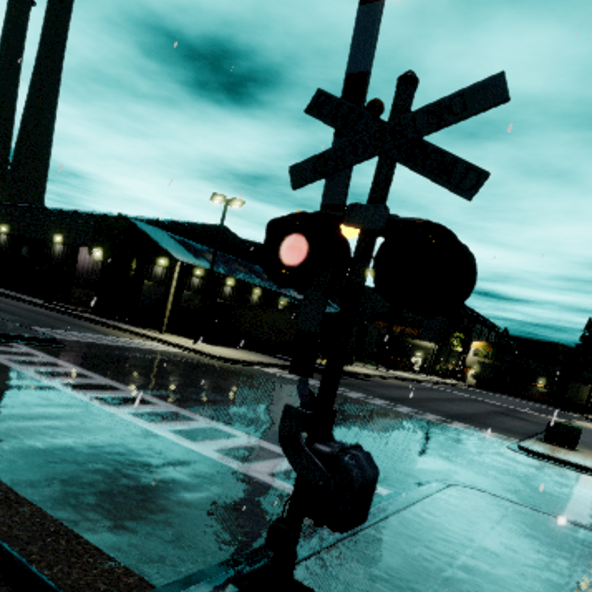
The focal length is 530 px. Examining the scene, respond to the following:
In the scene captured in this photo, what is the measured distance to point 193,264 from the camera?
3843 cm

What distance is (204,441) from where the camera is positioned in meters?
11.4

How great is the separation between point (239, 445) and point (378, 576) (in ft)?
20.2

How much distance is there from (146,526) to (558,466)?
19902mm

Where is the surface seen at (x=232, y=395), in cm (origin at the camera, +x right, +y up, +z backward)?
(-239, -374, -1915)

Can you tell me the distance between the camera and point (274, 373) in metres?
31.3

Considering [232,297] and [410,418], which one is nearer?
[410,418]

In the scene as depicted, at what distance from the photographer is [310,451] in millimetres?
4934

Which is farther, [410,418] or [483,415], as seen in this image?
[483,415]

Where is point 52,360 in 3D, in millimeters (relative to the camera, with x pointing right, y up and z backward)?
(-8281, -2198, -16774)

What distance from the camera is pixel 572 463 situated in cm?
2216

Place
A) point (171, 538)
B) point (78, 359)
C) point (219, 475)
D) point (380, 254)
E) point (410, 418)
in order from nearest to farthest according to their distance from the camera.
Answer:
point (380, 254) < point (171, 538) < point (219, 475) < point (78, 359) < point (410, 418)

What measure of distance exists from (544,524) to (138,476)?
8163 millimetres

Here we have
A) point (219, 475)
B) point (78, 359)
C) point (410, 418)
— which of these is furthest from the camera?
point (410, 418)

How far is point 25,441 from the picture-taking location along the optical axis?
8223mm

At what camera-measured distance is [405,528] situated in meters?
8.39

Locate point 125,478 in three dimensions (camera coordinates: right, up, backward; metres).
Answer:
(-2.72, -2.92, -7.84)

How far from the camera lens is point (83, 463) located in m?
7.98

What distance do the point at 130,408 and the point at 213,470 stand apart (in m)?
4.19

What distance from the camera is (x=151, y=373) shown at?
63.6 feet

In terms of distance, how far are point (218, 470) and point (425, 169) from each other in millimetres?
6801

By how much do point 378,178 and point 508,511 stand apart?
8.92 m

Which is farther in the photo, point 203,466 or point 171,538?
point 203,466
